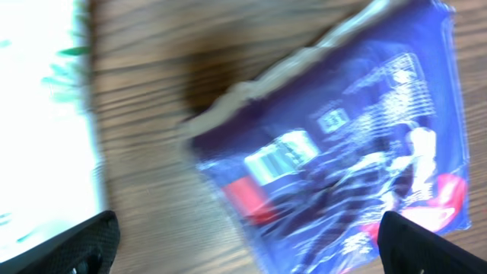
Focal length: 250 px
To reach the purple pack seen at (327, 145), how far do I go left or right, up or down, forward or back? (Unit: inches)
1.4in to the right, 0.9in up, 0.9in forward
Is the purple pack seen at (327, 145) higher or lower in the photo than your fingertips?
higher
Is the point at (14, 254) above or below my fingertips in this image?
below
